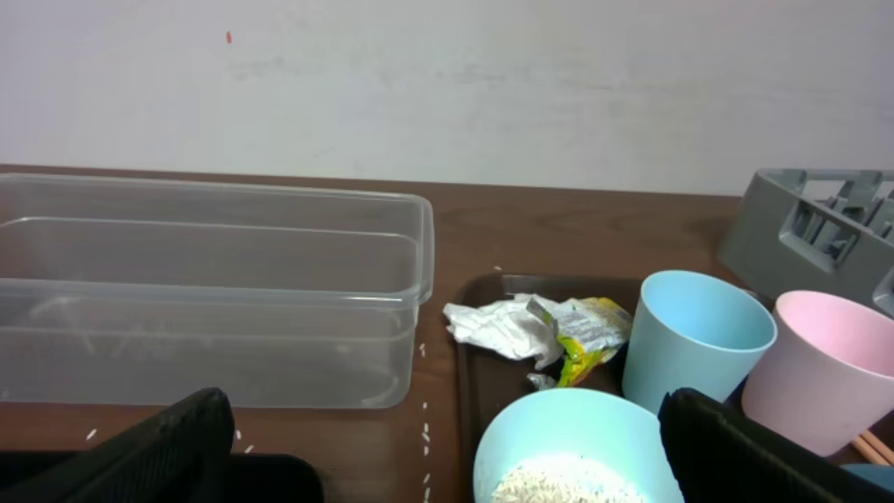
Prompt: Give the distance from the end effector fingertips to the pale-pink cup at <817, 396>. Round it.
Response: About 27 cm from the pale-pink cup at <817, 396>.

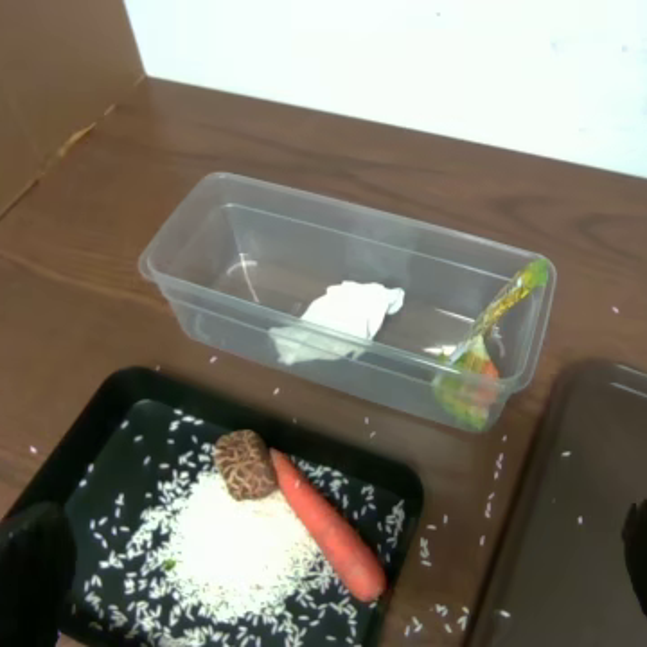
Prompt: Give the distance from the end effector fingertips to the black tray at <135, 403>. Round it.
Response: About 44 cm from the black tray at <135, 403>.

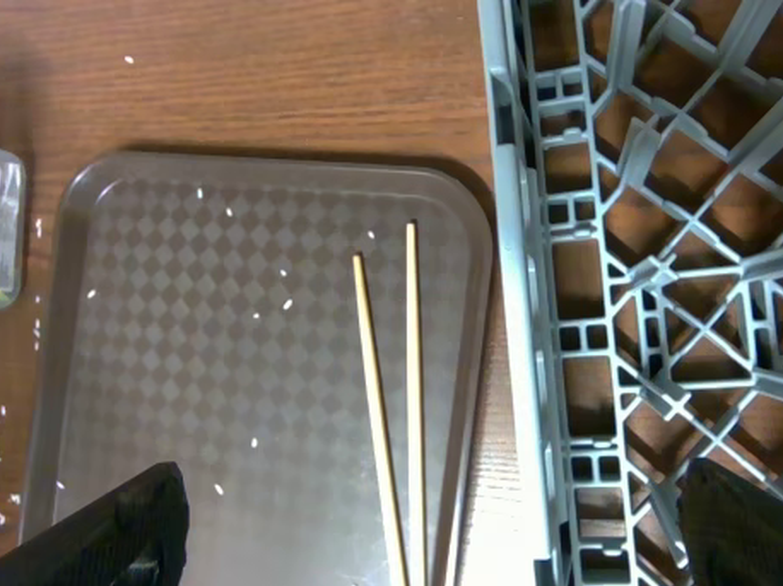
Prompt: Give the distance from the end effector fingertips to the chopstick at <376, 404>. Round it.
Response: About 23 cm from the chopstick at <376, 404>.

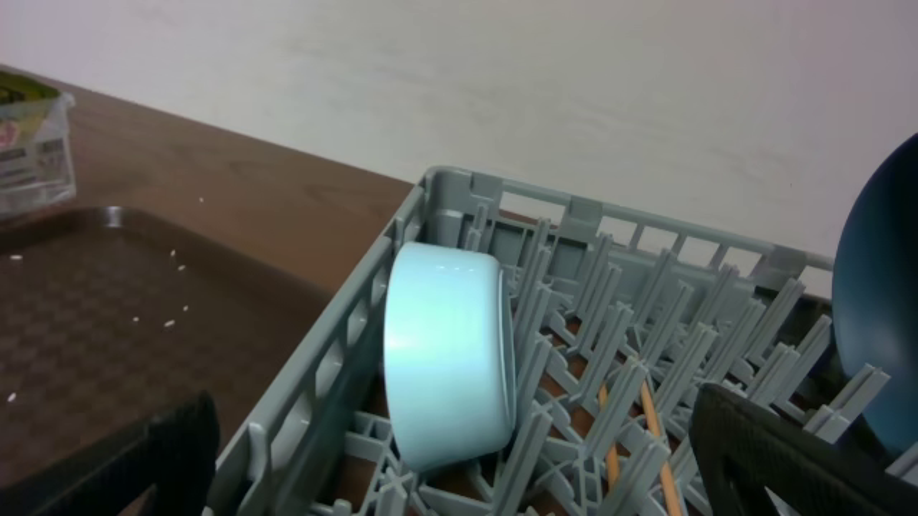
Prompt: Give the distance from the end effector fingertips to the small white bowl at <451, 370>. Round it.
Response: About 11 cm from the small white bowl at <451, 370>.

